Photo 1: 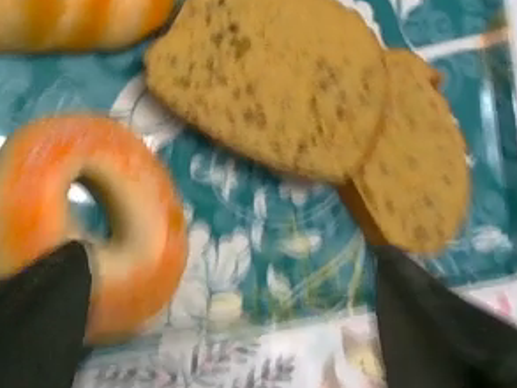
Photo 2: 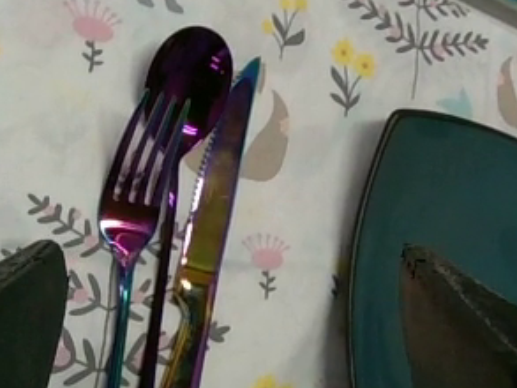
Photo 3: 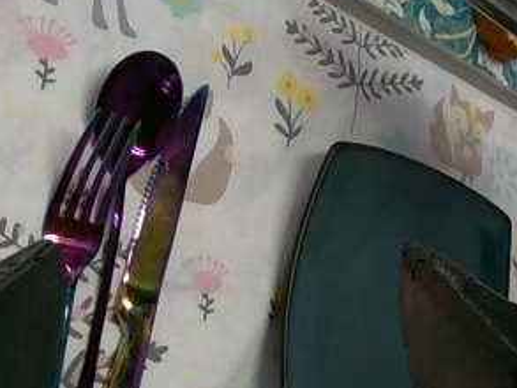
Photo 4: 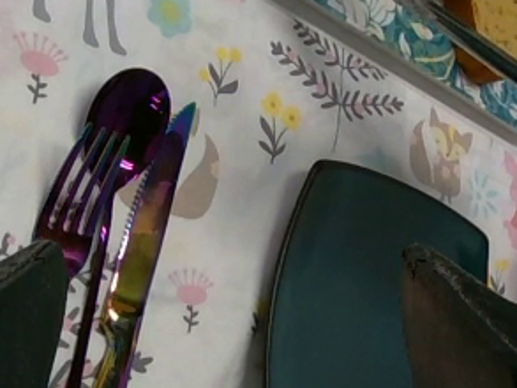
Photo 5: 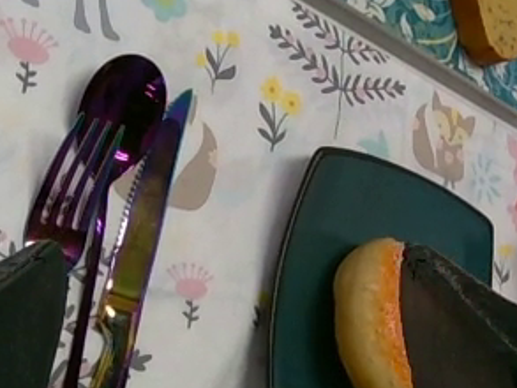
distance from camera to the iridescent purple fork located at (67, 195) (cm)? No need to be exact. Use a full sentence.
From the lens, the iridescent purple fork located at (67, 195) is about 28 cm away.
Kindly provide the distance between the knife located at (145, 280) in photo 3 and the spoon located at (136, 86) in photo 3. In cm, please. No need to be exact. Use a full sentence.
From the knife located at (145, 280) in photo 3 to the spoon located at (136, 86) in photo 3 it is 8 cm.
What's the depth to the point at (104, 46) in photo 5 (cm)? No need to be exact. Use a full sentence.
The point at (104, 46) in photo 5 appears at a camera distance of 31 cm.
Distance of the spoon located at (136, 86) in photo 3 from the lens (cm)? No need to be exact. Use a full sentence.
By my estimate, the spoon located at (136, 86) in photo 3 is 29 cm from the camera.
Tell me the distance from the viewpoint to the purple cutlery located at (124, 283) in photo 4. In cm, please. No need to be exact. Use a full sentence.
Looking through the camera, the purple cutlery located at (124, 283) in photo 4 is about 31 cm away.
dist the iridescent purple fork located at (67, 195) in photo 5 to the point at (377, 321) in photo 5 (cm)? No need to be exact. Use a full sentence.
From the iridescent purple fork located at (67, 195) in photo 5 to the point at (377, 321) in photo 5 it is 16 cm.
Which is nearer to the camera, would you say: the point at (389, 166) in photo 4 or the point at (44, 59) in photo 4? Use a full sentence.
Of the point at (389, 166) in photo 4 and the point at (44, 59) in photo 4, the one in front from the camera's view is the point at (44, 59) in photo 4.
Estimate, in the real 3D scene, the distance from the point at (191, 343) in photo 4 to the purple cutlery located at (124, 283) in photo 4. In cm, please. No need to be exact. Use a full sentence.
The distance separating the point at (191, 343) in photo 4 and the purple cutlery located at (124, 283) in photo 4 is roughly 5 cm.
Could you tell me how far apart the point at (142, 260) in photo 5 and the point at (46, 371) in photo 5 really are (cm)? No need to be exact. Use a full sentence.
Between the point at (142, 260) in photo 5 and the point at (46, 371) in photo 5, the distance is 17 cm.
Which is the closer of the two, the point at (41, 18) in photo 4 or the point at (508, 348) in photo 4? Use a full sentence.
The point at (41, 18) in photo 4 and the point at (508, 348) in photo 4 differ in depth, and the closer of them is the point at (508, 348) in photo 4.
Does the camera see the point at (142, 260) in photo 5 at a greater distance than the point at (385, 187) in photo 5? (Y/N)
N
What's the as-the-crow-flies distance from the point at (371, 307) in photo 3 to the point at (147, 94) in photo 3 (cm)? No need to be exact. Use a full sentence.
Measured point to point, the point at (371, 307) in photo 3 and the point at (147, 94) in photo 3 are 17 cm apart.
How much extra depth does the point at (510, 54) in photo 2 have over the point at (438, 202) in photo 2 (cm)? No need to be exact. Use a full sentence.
Along the depth axis, the point at (510, 54) in photo 2 lies beyond the point at (438, 202) in photo 2 by 7 cm.
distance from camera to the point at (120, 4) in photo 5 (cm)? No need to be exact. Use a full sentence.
By my estimate, the point at (120, 4) in photo 5 is 31 cm from the camera.
